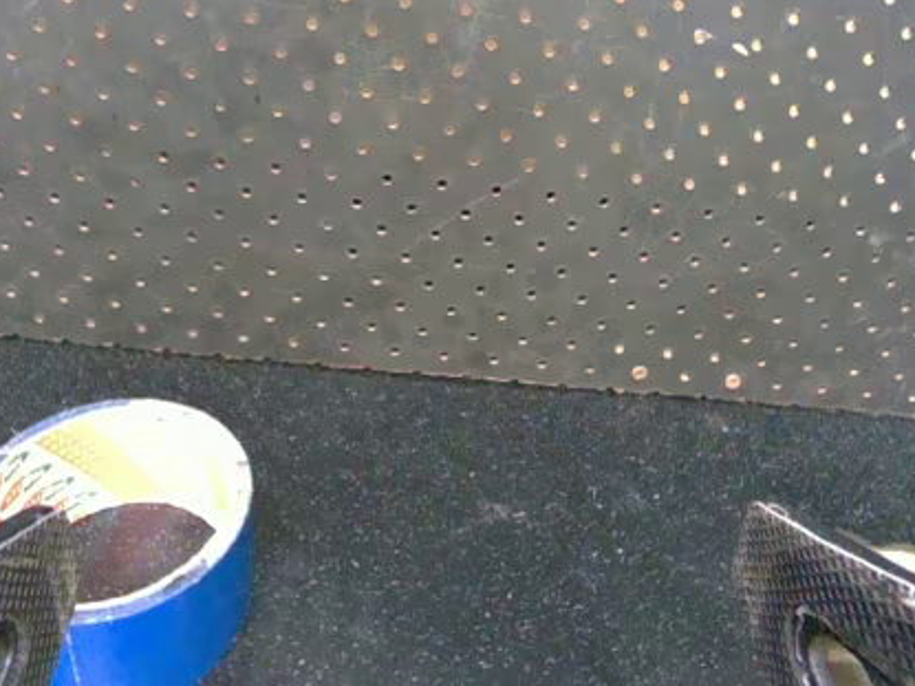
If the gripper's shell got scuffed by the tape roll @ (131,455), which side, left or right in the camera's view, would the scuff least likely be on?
right
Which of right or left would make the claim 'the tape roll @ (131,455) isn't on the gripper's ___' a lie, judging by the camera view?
left
